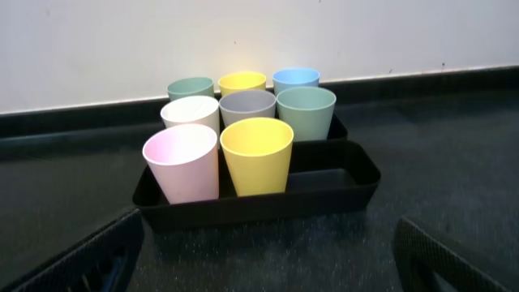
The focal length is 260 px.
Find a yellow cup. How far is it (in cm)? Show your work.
Position in the image: (256, 139)
Endpoints: (255, 117), (262, 193)
Apparent size = sqrt((262 - 255)**2 + (193 - 117)**2) = 76 px
Real size ~ 8.4 cm
Distance = focal length * real size / apparent size = 260 * 8.4 / 76 = 28.7 cm
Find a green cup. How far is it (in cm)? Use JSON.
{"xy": [305, 102], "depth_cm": 37.9}
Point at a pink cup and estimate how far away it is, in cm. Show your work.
Position in the image: (179, 150)
Endpoints: (179, 125), (182, 202)
Apparent size = sqrt((182 - 179)**2 + (202 - 125)**2) = 77 px
Real size ~ 8.1 cm
Distance = focal length * real size / apparent size = 260 * 8.1 / 77 = 27.4 cm
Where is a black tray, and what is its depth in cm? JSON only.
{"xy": [334, 173], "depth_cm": 34.5}
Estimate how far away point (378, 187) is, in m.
0.319
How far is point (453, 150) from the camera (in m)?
0.372
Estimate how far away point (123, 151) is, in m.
0.420
